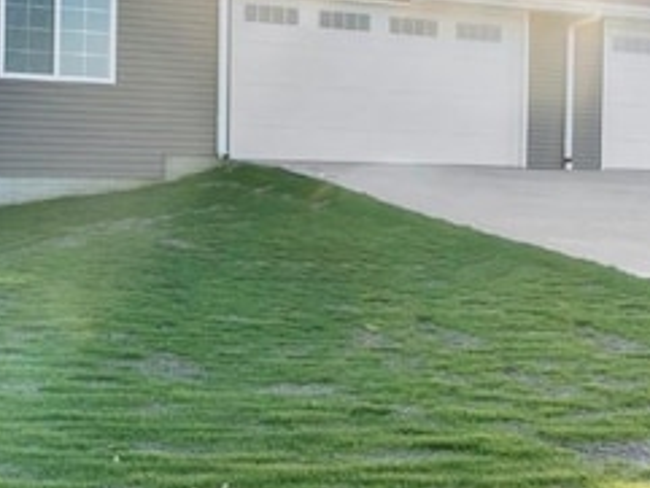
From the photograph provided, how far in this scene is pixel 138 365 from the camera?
6902 millimetres

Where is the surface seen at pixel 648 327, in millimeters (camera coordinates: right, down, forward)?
(2171, 549, 8499)

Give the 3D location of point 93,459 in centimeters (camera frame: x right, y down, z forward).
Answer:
(-95, 88, 510)

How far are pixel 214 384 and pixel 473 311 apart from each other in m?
2.79

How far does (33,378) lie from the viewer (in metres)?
6.47

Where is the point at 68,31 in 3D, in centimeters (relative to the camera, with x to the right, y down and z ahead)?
(-311, -258, 1458)

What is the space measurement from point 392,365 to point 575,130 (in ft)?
43.1

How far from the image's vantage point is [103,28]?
14742 mm

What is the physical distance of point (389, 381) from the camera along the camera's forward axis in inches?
264

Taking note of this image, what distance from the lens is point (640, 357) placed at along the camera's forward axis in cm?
761

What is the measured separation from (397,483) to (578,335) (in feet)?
11.6

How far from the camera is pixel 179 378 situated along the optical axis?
6.65 meters

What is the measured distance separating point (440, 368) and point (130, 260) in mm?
4152

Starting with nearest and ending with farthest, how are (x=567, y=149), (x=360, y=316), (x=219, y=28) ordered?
(x=360, y=316), (x=219, y=28), (x=567, y=149)

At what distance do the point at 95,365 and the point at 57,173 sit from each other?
823 cm

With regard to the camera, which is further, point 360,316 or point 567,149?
point 567,149

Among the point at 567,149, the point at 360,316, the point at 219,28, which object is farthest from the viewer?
the point at 567,149

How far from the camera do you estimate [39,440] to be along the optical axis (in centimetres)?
534

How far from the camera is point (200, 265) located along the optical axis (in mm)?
10371

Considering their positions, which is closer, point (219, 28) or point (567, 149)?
point (219, 28)

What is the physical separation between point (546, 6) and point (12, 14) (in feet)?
27.7

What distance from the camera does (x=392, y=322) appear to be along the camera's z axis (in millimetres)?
8394
